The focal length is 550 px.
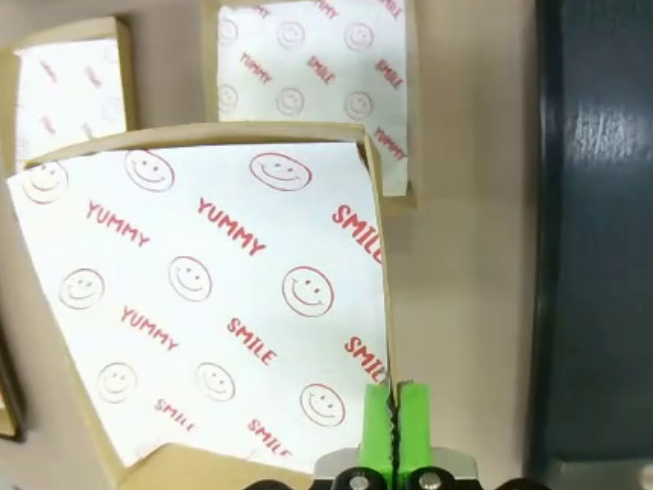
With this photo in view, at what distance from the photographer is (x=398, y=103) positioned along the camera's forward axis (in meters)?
0.338

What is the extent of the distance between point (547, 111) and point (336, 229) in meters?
0.216

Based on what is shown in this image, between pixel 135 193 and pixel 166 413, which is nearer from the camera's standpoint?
pixel 135 193

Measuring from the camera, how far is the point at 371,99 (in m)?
0.341

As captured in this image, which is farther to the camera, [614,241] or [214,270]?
[614,241]

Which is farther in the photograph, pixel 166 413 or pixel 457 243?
pixel 457 243

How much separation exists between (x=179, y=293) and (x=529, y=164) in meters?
0.247

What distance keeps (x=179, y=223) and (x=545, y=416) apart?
323 millimetres

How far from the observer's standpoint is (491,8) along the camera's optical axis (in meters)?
0.307

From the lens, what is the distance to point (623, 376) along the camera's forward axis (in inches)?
13.71

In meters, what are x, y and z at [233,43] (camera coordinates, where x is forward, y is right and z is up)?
(0.346, -0.064, 0.134)

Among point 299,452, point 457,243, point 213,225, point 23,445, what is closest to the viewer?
point 213,225

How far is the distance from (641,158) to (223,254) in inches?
10.90

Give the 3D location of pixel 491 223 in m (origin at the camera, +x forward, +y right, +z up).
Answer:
(0.347, 0.107, 0.014)

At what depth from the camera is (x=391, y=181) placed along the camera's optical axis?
0.353 metres

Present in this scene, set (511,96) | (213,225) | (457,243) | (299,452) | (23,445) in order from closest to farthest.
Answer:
(213,225), (299,452), (511,96), (457,243), (23,445)

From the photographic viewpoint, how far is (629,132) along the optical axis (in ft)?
0.992

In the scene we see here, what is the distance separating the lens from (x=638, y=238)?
12.55 inches

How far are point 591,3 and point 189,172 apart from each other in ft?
0.893

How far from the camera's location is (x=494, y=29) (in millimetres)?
311

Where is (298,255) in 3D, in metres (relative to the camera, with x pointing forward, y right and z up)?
(0.152, -0.008, -0.003)

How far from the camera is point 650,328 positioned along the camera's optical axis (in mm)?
333
